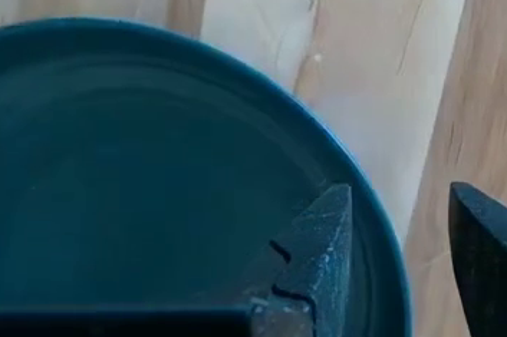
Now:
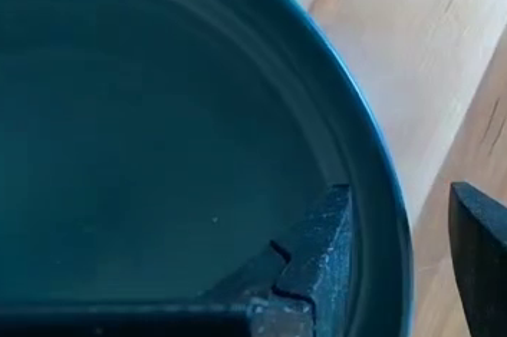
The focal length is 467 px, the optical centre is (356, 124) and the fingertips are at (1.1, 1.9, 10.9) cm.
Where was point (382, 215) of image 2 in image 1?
[378, 238]
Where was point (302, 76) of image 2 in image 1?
[299, 137]
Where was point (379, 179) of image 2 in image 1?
[368, 209]
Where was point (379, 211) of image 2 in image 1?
[375, 230]
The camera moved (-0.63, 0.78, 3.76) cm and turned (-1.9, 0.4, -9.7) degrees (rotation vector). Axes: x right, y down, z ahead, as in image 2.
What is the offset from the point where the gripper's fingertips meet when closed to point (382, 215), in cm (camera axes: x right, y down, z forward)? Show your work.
Same point in image 1: (378, 238)
Lens distortion: small
Corrected for the turn = (378, 238) rotated by (1.9, -0.4, 9.7) degrees = (357, 224)
Disparity in x = 357 − 382 = -25 px
Pixels from centre = 357 − 356 = 1 px
Depth = (focal length × move right − pixels from centre × move ahead) ÷ disparity = (467 × (-0.63) − 1 × 3.76) ÷ (-25) = (-294.21 − 3.76) ÷ (-25) = -297.97 ÷ (-25) = 11.9 cm
Right of the camera = (x − centre x) × depth ÷ focal length = (382 − 356) × 11.9 ÷ 467 = 0.7 cm
Down from the camera = (y − centre y) × depth ÷ focal length = (215 − 124) × 11.9 ÷ 467 = 2.3 cm
From the fingertips = (right, down, depth) − fingertips = (0.7, 2.3, 11.9) − (1.1, 1.9, 10.9) = (-0.4, 0.4, 1.0) cm
Would the fingertips close on that exact spot? maybe
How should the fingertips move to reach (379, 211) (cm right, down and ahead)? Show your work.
Same point in image 1: (375, 230)
Lens distortion: small
Corrected for the turn = (375, 230) rotated by (1.9, -0.4, 9.7) degrees = (355, 215)
Disparity in x = 355 − 379 = -24 px
Pixels from centre = 355 − 356 = -1 px
Depth = (focal length × move right − pixels from centre × move ahead) ÷ disparity = (467 × (-0.63) − (-1) × 3.76) ÷ (-24) = (-294.21 − (-3.76)) ÷ (-24) = -290.45 ÷ (-24) = 12.1 cm
Right of the camera = (x − centre x) × depth ÷ focal length = (379 − 356) × 12.1 ÷ 467 = 0.6 cm
Down from the camera = (y − centre y) × depth ÷ focal length = (211 − 124) × 12.1 ÷ 467 = 2.3 cm
From the fingertips = (right, down, depth) − fingertips = (0.6, 2.3, 12.1) − (1.1, 1.9, 10.9) = (-0.5, 0.4, 1.2) cm
Would the fingertips close on that exact spot? maybe
